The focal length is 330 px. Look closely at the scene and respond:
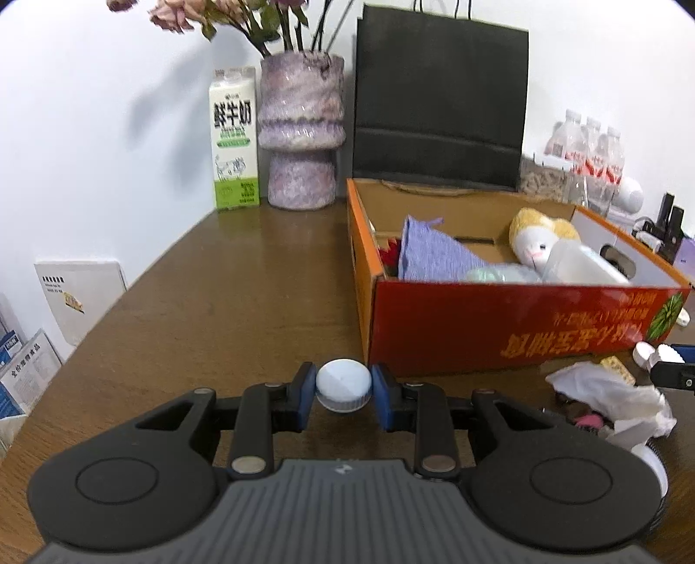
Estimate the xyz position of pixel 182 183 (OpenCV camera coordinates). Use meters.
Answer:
(-0.330, -0.218, 0.576)

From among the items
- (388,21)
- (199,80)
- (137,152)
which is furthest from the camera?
(137,152)

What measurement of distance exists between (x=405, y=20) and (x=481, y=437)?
0.499 meters

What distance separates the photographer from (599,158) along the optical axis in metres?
0.451

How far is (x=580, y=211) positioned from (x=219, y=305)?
46.7cm

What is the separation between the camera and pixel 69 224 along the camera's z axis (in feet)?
2.034

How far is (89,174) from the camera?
555 mm

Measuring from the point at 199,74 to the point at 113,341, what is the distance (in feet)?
1.699

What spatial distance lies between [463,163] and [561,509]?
0.478m

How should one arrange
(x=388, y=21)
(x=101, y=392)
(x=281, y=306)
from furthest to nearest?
(x=388, y=21) → (x=281, y=306) → (x=101, y=392)

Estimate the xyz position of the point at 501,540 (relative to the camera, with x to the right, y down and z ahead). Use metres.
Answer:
(0.025, 0.040, 0.036)

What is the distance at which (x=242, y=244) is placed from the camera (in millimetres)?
375

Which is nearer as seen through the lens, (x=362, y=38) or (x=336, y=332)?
(x=336, y=332)

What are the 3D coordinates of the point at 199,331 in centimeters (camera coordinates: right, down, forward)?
(-11.4, 3.1, 23.4)

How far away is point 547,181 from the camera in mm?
436

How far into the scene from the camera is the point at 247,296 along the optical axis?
0.909ft

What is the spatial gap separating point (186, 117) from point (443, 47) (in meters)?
0.471

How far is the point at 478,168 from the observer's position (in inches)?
17.14

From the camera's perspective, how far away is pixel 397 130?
0.419m

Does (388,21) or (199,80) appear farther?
(199,80)

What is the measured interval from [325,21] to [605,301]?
0.564m

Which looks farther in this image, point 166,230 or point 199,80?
point 166,230

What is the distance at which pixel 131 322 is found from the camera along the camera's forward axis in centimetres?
23.6
